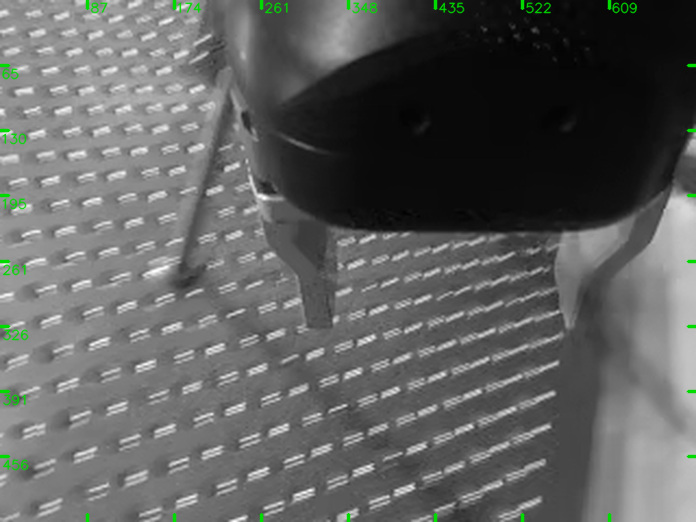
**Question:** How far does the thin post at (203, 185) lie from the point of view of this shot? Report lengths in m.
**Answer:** 0.261 m.

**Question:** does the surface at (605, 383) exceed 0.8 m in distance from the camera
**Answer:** No.

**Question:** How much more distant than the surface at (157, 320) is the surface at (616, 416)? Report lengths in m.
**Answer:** The gap is 0.057 m.

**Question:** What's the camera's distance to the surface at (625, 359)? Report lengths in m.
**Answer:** I'd say 0.370 m.

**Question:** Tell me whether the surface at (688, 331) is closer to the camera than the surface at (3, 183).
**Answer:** No.

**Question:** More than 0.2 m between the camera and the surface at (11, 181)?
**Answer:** Yes.

